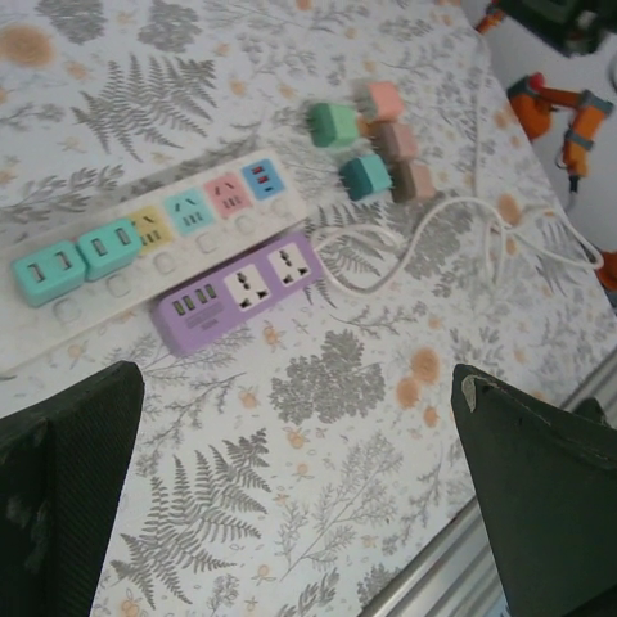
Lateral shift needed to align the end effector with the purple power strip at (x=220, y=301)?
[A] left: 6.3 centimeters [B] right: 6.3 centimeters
[A]
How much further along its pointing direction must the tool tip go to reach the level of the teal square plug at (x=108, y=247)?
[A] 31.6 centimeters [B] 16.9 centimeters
[B]
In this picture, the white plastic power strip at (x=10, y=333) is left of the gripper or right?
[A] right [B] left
[B]
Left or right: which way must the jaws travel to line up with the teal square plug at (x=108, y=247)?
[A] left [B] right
[A]
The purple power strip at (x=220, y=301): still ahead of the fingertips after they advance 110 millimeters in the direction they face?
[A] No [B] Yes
[B]
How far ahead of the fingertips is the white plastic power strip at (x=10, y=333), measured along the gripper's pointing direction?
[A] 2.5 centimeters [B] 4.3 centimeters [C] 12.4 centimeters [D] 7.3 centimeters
[C]
